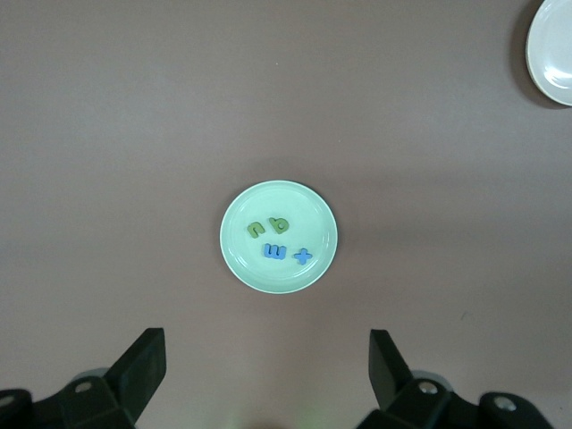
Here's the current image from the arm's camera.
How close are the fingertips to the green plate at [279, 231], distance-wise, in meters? 0.446
